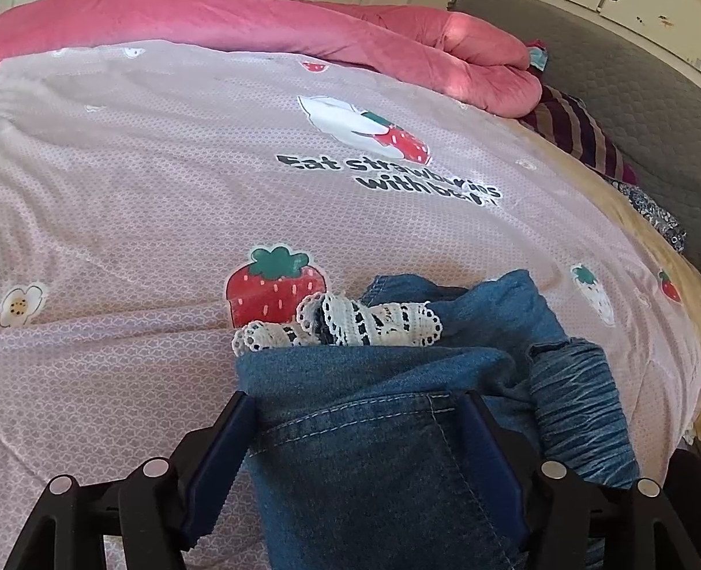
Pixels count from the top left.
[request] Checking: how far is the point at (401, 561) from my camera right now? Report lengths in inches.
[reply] 3.0 in
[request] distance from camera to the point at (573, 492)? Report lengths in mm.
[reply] 57 mm
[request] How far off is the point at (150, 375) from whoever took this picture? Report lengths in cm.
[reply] 13.3 cm
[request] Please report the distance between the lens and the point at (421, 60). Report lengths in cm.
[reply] 64.7 cm
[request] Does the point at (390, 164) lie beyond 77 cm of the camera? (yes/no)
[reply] No
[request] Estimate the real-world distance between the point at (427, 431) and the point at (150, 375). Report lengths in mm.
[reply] 116 mm
